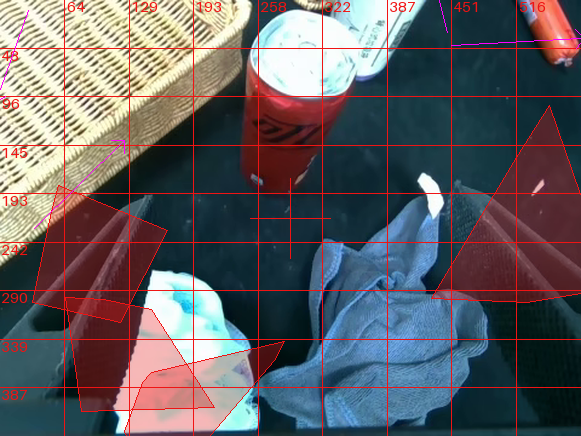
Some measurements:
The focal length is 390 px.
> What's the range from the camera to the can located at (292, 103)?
Around 19 centimeters
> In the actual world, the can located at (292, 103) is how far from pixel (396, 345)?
Around 17 centimeters
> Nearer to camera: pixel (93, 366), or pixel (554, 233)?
Pixel (93, 366)
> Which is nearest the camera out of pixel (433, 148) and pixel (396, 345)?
Pixel (396, 345)
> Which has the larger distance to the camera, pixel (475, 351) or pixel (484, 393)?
Pixel (484, 393)
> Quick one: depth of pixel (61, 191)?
Around 26 centimeters
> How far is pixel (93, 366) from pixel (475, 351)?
Around 26 centimeters
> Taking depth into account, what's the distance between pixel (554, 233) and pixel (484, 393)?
Around 16 centimeters
